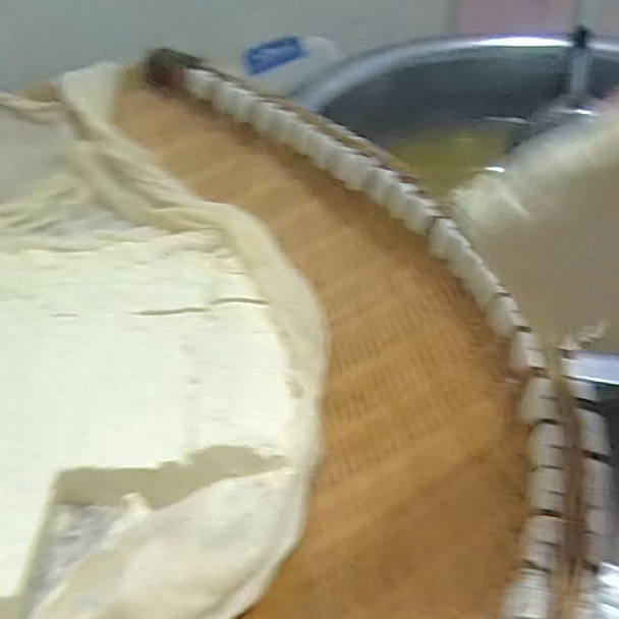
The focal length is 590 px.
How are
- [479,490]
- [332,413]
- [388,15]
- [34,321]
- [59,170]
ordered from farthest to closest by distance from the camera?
[388,15], [59,170], [34,321], [332,413], [479,490]

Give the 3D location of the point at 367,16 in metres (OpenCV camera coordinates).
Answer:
(0.098, -0.501, 1.013)

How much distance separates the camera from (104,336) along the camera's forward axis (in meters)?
0.423

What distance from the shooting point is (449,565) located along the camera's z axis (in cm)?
26.1

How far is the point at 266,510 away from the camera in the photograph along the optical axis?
12.31 inches

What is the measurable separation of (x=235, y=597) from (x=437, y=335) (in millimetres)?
180

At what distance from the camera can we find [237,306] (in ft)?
1.377

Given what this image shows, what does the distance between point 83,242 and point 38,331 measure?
0.314 ft

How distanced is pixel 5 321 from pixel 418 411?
1.005 ft

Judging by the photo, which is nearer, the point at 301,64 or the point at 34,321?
the point at 34,321

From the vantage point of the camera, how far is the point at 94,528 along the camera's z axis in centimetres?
35.2

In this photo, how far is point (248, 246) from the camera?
1.421 feet

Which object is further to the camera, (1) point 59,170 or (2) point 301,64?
(2) point 301,64

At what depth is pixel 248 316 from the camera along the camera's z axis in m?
0.413

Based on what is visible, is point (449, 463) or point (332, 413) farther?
point (332, 413)

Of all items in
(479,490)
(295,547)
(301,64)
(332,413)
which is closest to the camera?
(479,490)

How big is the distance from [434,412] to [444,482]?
43 mm

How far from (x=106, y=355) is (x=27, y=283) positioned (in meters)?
0.107

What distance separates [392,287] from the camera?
0.394 meters

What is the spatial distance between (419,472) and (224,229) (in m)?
0.234

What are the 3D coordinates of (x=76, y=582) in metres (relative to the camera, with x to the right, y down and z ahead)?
(-0.122, 0.143, 0.311)

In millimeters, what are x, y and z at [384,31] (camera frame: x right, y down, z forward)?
(130, -484, 1030)

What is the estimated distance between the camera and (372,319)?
392 mm
